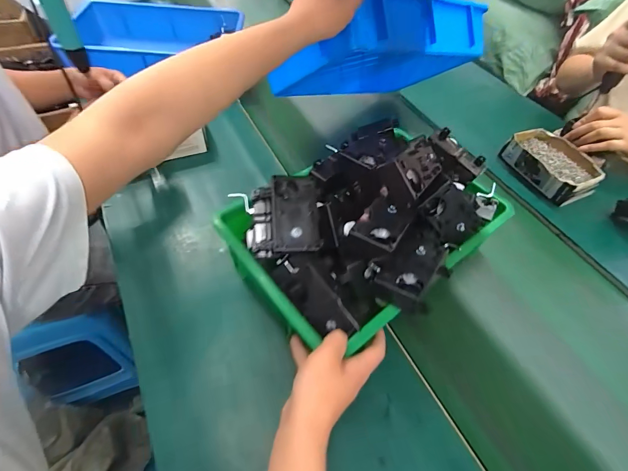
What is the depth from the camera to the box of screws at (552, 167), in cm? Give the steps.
Edge pixels: (513, 134), (591, 194)
Physical span parallel to the image plane ≈ 21.4 cm
Span in pixels = √((591 - 513)² + (194 - 134)²) = 98 px
Focal length ≈ 340 px
Depth = focal length × physical span / span in pixels = 340 × 21.4 / 98 = 74.2 cm
